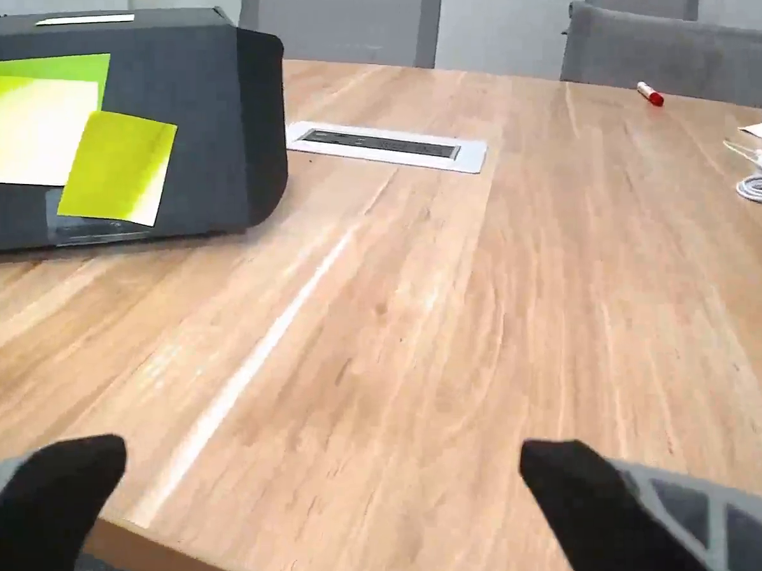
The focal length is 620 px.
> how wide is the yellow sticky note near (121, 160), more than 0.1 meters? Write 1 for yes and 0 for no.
0
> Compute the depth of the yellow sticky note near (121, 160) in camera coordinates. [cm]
~44.0 centimeters
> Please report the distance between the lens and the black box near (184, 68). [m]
~0.440 meters
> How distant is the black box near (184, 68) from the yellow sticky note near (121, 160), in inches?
~3.2 inches
